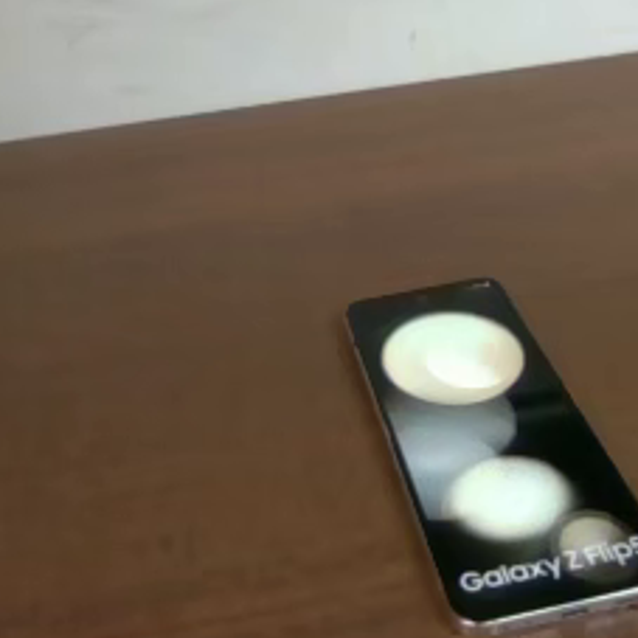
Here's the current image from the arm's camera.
How wide is the phone at column 546, row 543, so I know how far to open the claw in mm? Number only.
Answer:
72
